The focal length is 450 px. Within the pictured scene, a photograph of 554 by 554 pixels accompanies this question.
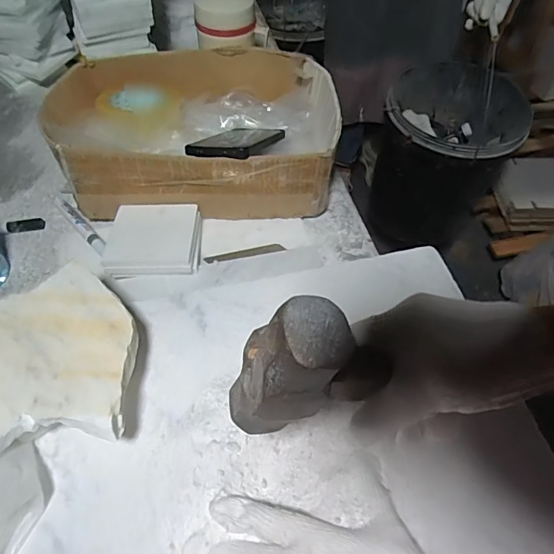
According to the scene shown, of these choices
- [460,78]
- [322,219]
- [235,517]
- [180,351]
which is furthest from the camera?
[460,78]

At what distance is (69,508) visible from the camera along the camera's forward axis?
0.36 meters

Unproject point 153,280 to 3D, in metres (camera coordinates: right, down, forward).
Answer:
(-0.143, 0.003, 0.518)

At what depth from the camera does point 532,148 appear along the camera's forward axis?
5.769 ft

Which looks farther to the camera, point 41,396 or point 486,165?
point 486,165

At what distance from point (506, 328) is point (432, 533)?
0.21m

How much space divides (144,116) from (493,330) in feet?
1.79

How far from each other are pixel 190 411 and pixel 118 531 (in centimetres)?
10.5

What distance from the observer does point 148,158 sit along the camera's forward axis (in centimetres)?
50.8

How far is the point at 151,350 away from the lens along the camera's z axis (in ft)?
1.44

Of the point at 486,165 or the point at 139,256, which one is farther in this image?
the point at 486,165

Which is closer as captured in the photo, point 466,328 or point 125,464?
point 466,328

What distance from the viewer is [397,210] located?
3.952ft

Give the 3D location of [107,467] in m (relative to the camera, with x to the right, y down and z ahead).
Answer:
(-0.143, 0.160, 0.375)

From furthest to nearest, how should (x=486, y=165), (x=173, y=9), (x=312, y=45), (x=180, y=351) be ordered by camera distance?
(x=312, y=45)
(x=486, y=165)
(x=173, y=9)
(x=180, y=351)

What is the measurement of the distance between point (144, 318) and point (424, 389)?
1.008 feet

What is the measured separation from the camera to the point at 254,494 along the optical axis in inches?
14.29

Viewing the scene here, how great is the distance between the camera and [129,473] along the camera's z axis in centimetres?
37.3

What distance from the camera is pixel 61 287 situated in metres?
0.42

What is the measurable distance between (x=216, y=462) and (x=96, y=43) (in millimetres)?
604

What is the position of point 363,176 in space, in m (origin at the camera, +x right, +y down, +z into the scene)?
(0.346, -0.400, 1.777)

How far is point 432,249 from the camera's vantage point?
0.52 m
